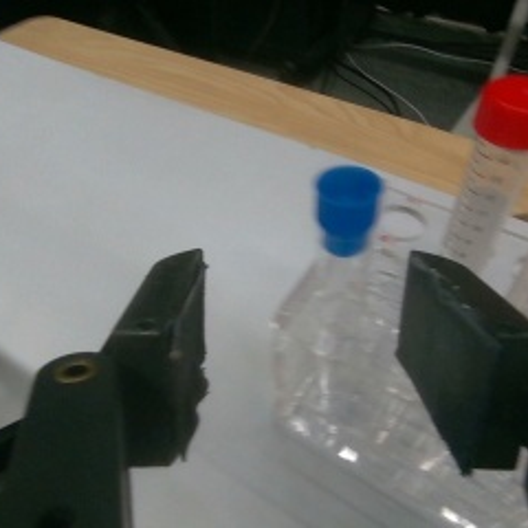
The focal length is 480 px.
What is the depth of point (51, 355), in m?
0.220
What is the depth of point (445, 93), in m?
1.553
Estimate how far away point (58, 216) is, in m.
0.283
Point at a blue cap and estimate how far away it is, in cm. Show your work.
Position in the image: (348, 185)
Opposite edges: (349, 166), (349, 254)
Size in pixels = 254 - 166 = 88 px
True size ≈ 2.2 cm
Depth = focal length * true size / size in pixels = 480 * 2.2 / 88 = 12.0 cm
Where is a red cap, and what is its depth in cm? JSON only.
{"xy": [524, 104], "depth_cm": 11.9}
